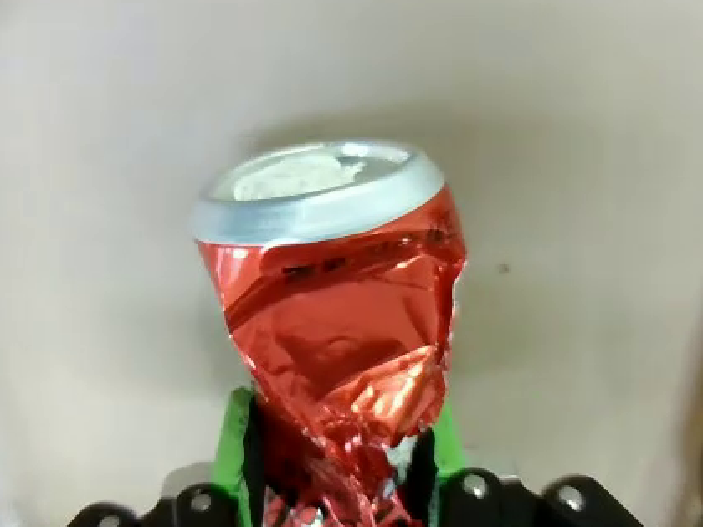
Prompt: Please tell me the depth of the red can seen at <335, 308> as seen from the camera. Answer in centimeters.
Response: Roughly 11.5 cm

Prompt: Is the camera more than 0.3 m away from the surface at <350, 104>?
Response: No

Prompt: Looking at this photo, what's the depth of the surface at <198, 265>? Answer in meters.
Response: Roughly 0.158 m

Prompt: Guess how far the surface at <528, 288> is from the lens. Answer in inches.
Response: Roughly 6.4 in

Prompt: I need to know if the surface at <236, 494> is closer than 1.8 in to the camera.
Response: No

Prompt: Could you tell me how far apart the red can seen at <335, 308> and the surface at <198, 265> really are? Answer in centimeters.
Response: Roughly 5.8 cm

